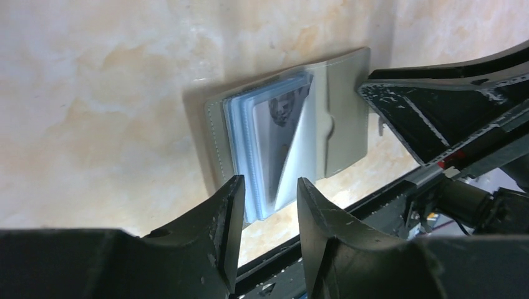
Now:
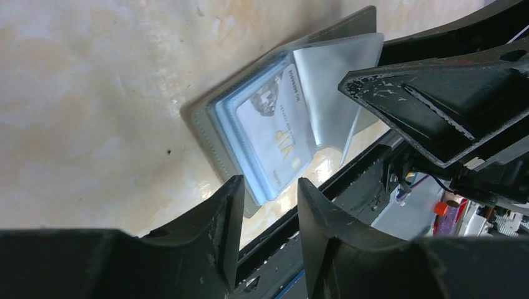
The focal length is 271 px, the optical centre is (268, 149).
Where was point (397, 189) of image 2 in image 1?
[417, 228]
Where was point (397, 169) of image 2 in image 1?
[420, 207]
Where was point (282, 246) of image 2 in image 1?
[300, 259]
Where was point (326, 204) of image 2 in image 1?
on the gripper
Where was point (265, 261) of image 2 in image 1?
[281, 271]
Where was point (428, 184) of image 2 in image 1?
[451, 230]
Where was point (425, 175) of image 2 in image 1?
[448, 219]
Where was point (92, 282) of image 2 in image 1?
on the gripper
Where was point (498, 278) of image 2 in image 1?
on the gripper
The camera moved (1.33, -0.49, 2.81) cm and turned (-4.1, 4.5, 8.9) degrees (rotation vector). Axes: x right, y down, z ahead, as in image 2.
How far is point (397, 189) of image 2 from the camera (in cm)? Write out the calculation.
In image 1: (417, 228)
Lens distortion: small
Corrected for the turn = (417, 228) rotated by (4.1, -4.5, -8.9) degrees = (397, 184)
Shift in y = 184 − 189 = -5 px, too small to triangulate
Depth by eye ≈ 46.6 cm
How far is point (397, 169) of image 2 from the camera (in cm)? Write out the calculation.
In image 1: (420, 207)
Lens distortion: small
Corrected for the turn = (420, 207) rotated by (4.1, -4.5, -8.9) degrees = (397, 164)
Shift in y = 164 − 169 = -5 px, too small to triangulate
Depth by eye ≈ 40.6 cm
